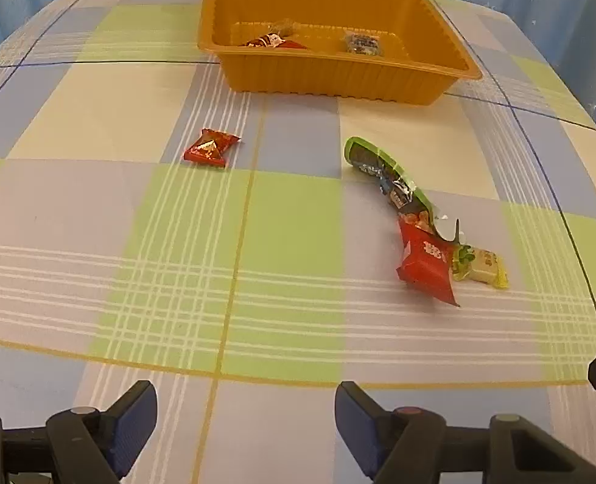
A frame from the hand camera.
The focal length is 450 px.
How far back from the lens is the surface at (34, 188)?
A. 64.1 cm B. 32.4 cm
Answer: B
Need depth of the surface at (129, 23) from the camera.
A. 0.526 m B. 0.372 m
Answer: A
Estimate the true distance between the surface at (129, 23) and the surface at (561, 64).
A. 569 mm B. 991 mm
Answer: B
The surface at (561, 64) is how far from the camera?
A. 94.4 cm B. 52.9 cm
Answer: A
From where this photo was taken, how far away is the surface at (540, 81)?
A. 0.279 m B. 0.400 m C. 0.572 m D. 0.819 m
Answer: C
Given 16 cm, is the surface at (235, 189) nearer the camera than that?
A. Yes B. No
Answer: B
